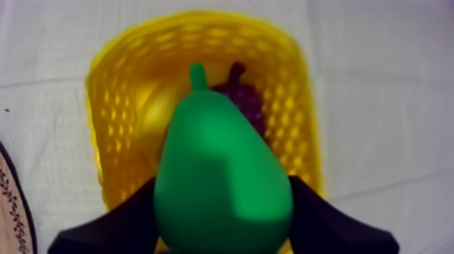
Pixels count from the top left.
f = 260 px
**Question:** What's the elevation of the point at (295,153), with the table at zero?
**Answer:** It's 6.2 cm up.

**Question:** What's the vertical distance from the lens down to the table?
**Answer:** It's 29.0 cm up.

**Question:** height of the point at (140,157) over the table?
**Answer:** Its height is 3.7 cm.

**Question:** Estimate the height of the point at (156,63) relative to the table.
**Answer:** Its height is 5.0 cm.

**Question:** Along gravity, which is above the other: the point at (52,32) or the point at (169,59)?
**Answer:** The point at (169,59) is higher.

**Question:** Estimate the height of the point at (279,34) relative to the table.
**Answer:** It's 9.5 cm up.

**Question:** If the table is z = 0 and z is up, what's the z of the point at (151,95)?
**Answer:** Its height is 3.1 cm.

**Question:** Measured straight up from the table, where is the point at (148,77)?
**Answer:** Its height is 4.1 cm.

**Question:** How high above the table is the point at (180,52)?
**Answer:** Its height is 5.2 cm.

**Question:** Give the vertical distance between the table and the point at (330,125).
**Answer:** Its height is 0.0 cm.

